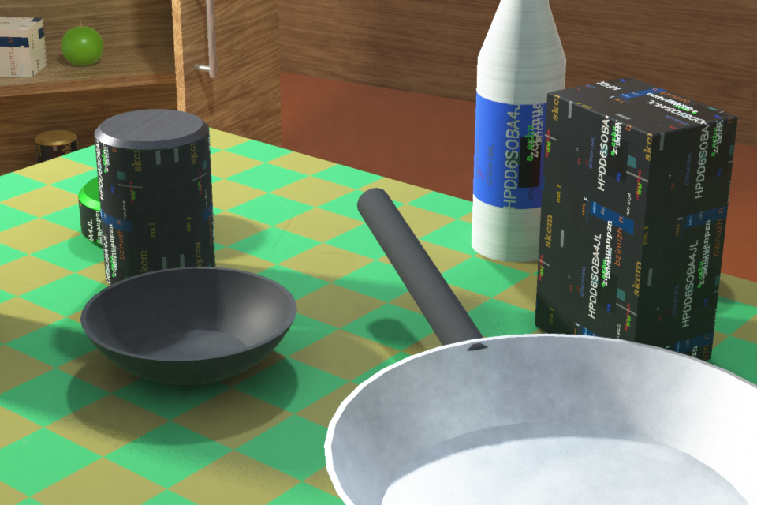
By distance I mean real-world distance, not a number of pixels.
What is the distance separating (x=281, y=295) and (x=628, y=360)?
0.719ft

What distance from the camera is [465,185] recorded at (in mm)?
3108

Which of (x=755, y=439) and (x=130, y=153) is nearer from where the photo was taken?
(x=755, y=439)

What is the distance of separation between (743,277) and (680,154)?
1.957m

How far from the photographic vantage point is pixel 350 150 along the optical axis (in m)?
3.314

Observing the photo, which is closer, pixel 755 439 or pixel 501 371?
pixel 755 439

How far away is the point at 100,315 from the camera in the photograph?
2.803 ft

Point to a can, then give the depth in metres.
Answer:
(154,192), 0.899 metres

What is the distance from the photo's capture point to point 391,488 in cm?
72.1

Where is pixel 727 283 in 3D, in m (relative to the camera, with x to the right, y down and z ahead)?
(0.237, 0.021, 0.961)

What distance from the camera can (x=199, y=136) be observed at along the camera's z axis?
0.908 m

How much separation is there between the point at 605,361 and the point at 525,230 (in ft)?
0.707

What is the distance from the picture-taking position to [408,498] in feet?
2.339

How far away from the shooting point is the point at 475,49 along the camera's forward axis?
360.5 centimetres

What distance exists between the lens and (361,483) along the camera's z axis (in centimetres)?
69.5

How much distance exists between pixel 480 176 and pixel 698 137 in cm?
22.4

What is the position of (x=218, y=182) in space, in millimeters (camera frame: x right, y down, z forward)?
(-128, -56, 1133)

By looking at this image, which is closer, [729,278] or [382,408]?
[382,408]
